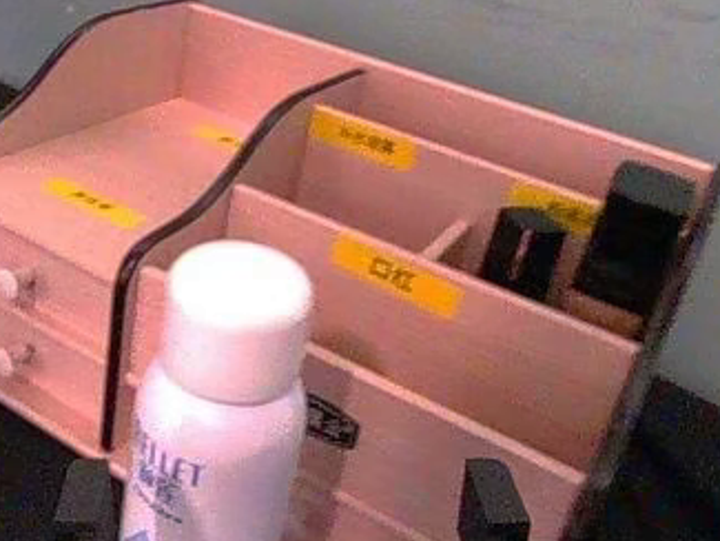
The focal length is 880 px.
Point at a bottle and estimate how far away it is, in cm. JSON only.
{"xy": [207, 453], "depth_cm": 20.6}
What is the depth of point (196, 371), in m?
0.202
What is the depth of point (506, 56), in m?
0.466
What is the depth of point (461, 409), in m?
0.321
